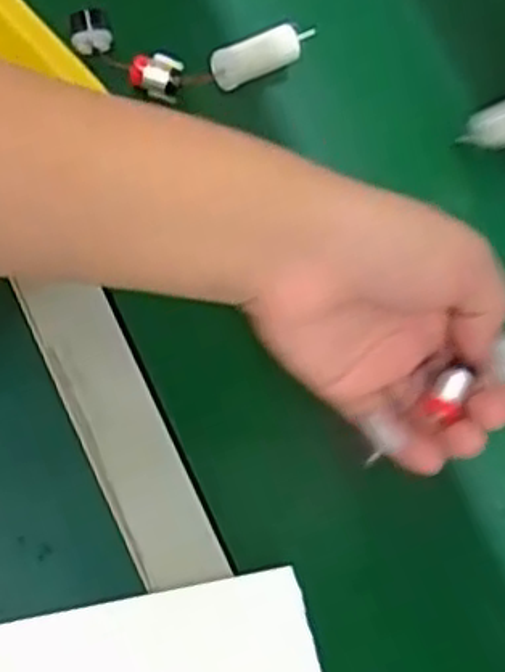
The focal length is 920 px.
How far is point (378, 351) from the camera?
41.9cm

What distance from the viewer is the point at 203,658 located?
39.8cm

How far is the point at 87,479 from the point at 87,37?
0.796 feet

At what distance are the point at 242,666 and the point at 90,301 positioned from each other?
18.7cm

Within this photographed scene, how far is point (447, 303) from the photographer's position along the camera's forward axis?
38.8 cm

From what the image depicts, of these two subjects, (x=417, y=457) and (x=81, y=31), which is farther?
(x=81, y=31)

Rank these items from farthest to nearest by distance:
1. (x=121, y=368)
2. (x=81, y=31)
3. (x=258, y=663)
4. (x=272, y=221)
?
(x=81, y=31) > (x=121, y=368) > (x=258, y=663) > (x=272, y=221)

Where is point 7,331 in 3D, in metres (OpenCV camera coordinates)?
(-0.114, -0.002, 0.425)

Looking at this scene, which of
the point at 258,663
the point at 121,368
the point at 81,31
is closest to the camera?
the point at 258,663

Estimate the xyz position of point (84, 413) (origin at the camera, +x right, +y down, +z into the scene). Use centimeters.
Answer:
(-8.2, 3.8, 44.3)

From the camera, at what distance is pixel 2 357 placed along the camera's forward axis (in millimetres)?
426

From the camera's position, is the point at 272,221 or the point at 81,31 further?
the point at 81,31

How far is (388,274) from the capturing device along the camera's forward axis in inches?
14.86

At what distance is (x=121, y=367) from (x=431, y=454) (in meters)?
0.15

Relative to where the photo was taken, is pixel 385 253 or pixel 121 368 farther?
pixel 121 368

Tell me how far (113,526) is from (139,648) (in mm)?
57

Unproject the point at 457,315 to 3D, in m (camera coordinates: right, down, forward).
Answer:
(0.086, -0.007, 0.401)

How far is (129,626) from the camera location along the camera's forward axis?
39.5cm

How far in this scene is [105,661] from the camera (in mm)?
387

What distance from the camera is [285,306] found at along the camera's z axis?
1.251 feet

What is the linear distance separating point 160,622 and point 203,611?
20 mm

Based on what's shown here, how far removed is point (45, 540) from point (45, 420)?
0.06 m

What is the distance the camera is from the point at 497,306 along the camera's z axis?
40.1 cm
